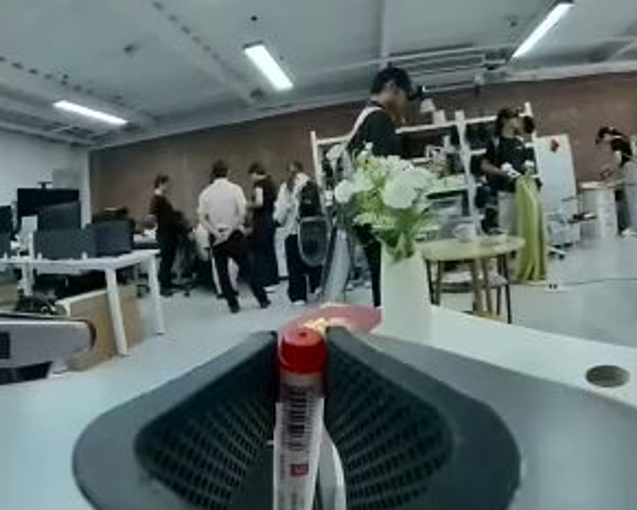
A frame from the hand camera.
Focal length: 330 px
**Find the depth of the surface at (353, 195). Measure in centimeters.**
49.5 centimeters

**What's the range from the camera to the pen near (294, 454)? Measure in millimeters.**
118 millimeters

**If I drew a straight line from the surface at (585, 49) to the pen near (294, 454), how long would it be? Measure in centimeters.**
594.9 centimeters

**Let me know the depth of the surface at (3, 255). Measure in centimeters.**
245.4 centimeters

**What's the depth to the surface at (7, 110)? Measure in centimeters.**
328.7 centimeters

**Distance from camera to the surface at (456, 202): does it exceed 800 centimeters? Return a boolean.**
false

